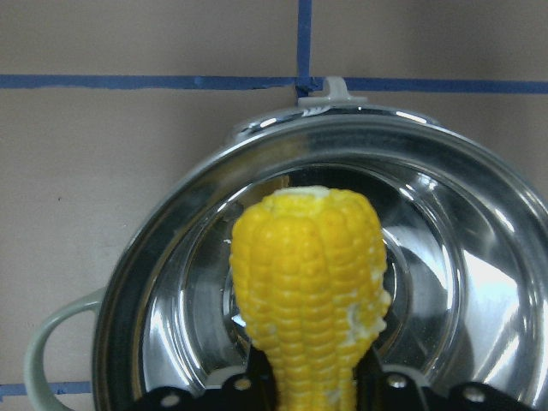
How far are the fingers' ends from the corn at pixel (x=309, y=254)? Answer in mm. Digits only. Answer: 57
